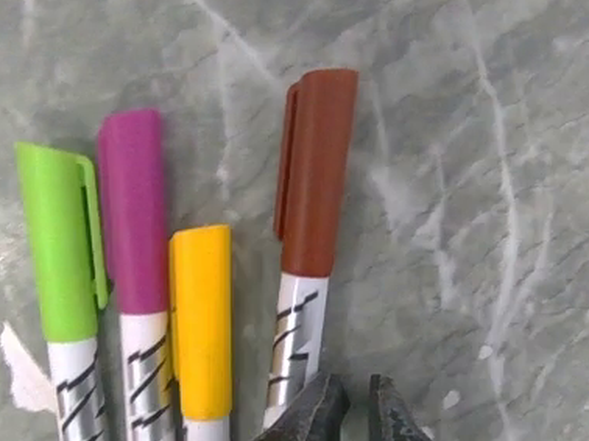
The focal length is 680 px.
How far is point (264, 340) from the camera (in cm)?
15.2
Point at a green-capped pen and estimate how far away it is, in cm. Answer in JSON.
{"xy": [56, 172], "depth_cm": 13.6}
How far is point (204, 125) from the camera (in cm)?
14.4
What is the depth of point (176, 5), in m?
0.139
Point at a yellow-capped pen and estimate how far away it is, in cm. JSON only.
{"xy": [198, 245], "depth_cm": 14.0}
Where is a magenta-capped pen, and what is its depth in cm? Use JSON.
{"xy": [130, 151], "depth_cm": 13.5}
